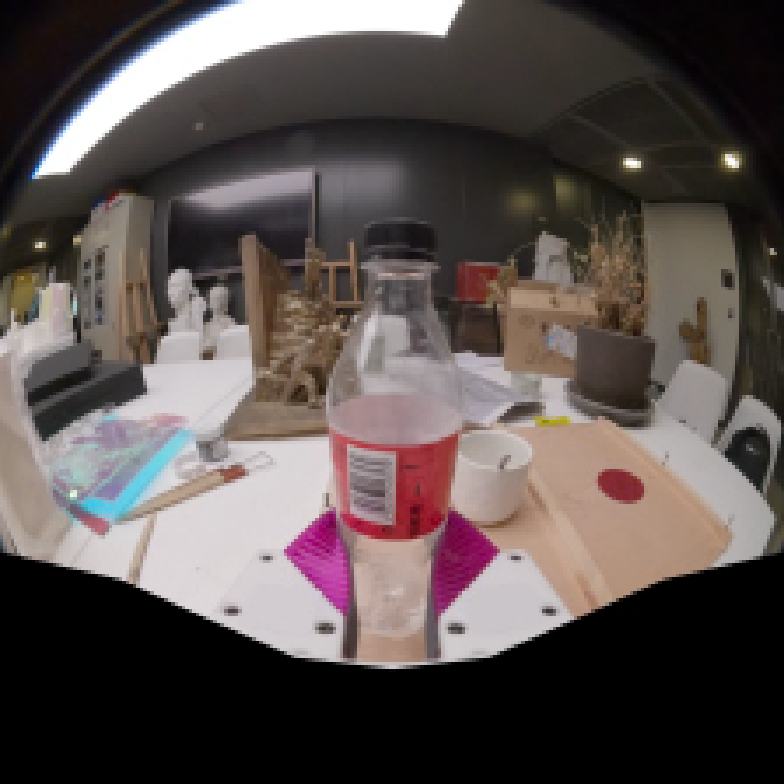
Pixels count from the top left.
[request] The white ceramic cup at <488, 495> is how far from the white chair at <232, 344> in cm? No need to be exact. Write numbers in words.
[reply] one hundred fifty-two centimetres
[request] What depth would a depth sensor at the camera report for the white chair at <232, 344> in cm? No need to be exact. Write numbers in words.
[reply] one hundred forty-four centimetres
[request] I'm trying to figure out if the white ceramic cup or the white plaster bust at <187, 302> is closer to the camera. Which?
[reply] the white ceramic cup
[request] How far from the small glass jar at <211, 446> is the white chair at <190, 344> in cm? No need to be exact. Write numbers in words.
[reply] one hundred forty-nine centimetres
